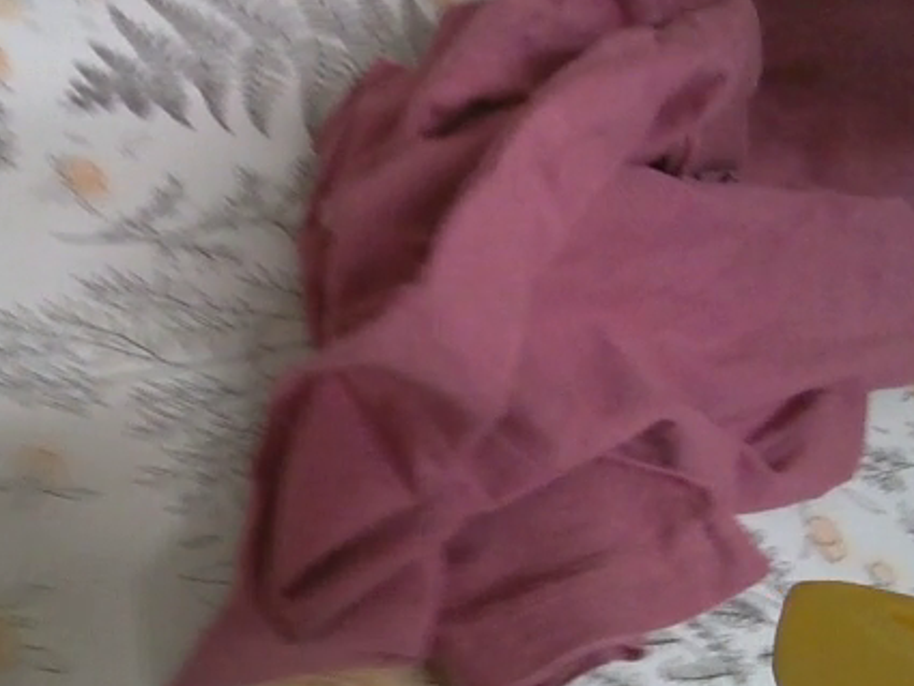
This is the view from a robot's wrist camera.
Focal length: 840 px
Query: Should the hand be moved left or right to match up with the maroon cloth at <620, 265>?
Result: Going by the photo, right.
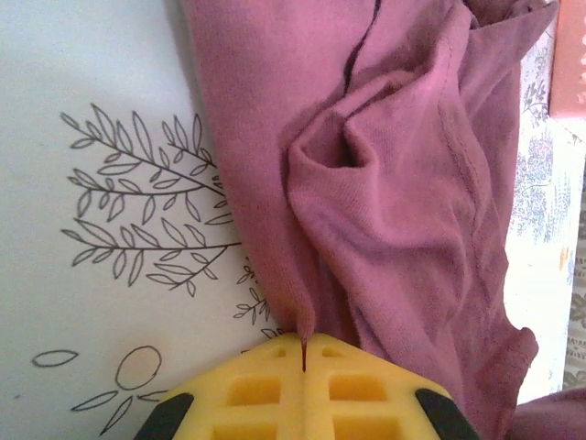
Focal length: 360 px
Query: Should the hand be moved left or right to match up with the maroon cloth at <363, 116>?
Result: Going by the photo, right.
